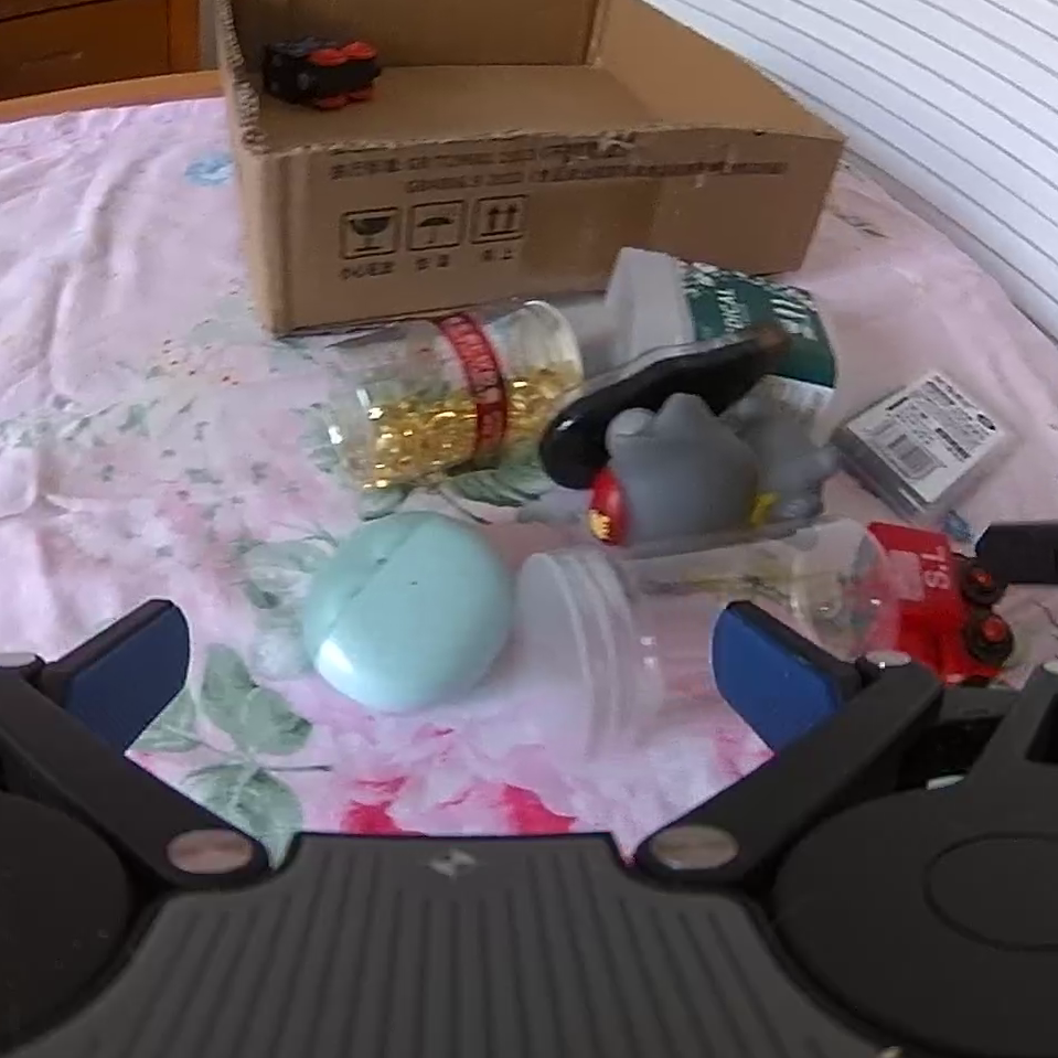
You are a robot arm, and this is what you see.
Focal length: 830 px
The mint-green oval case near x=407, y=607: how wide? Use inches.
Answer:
Looks like 2.0 in.
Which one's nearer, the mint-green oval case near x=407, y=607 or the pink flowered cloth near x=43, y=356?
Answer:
Should be the mint-green oval case.
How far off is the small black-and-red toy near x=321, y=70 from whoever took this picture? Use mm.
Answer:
Somewhere near 398 mm.
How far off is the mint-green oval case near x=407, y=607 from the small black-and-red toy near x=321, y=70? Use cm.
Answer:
About 30.7 cm apart.
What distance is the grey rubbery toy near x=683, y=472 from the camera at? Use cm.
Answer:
Looks like 21.1 cm.
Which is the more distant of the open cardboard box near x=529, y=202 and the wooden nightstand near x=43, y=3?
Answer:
The wooden nightstand is further away.
